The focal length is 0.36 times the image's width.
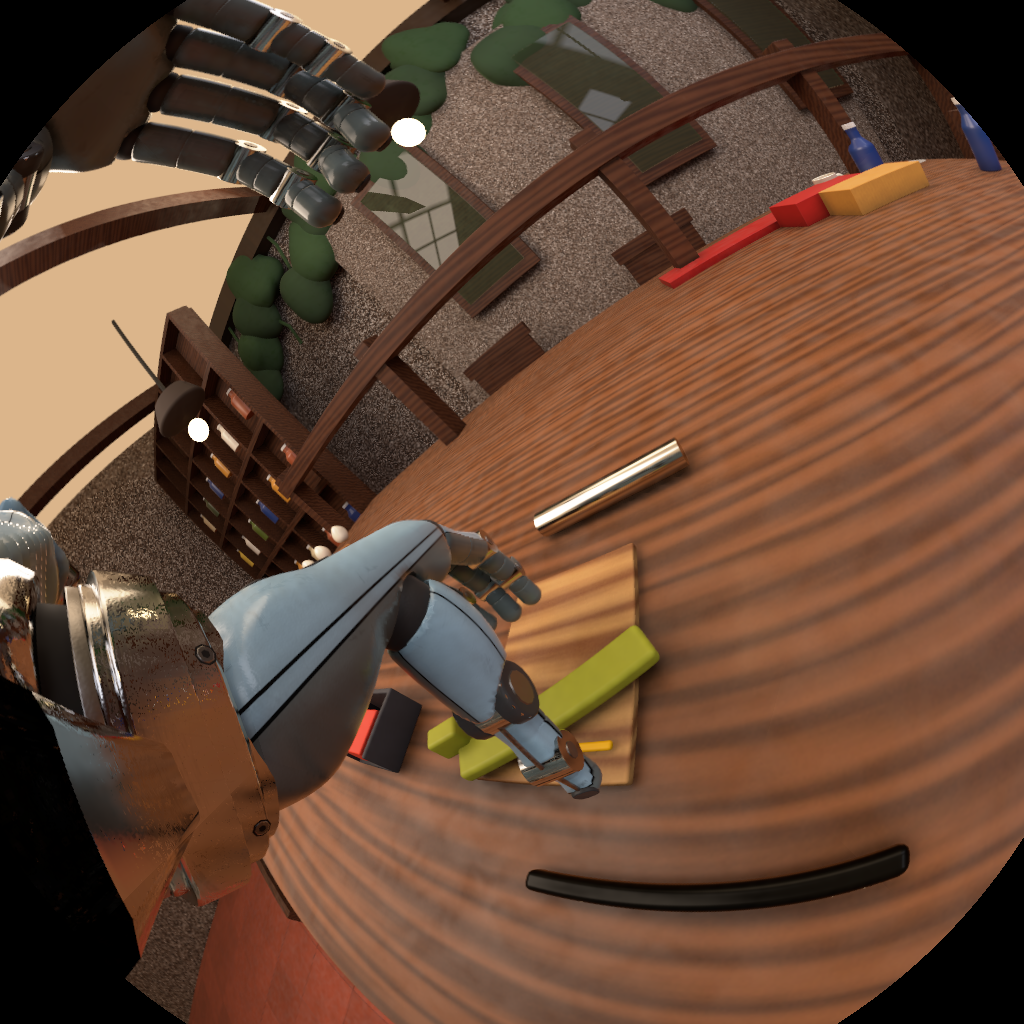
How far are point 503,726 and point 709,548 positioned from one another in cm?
18.3

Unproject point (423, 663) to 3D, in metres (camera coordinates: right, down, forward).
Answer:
(-0.026, 0.044, 0.098)

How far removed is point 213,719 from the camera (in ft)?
0.112

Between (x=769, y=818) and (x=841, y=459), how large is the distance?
8.49 inches

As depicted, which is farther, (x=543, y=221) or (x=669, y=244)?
(x=543, y=221)

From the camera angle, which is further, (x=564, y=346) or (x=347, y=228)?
(x=347, y=228)

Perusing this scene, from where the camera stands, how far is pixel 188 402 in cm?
131.6

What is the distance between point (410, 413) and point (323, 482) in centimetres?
117.9

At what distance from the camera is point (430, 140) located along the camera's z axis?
1327 millimetres

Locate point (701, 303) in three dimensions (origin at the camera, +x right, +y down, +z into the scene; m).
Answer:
(0.355, -0.391, 0.544)

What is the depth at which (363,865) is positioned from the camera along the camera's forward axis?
193mm

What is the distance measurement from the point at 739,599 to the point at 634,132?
3.631ft

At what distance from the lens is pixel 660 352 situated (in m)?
0.517

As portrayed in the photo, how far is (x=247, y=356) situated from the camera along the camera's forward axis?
2427mm

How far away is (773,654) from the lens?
5.58 inches

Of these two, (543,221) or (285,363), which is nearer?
(543,221)

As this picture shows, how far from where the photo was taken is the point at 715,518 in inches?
9.20

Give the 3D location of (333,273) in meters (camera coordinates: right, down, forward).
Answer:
(-1.285, -1.717, 2.023)

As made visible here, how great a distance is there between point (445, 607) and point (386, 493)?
5.661 feet

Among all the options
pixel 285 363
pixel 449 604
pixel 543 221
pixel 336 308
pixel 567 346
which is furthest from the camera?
pixel 285 363

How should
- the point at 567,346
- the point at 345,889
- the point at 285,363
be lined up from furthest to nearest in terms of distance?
the point at 285,363
the point at 567,346
the point at 345,889

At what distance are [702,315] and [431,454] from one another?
1192 millimetres

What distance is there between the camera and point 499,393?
4.452 ft
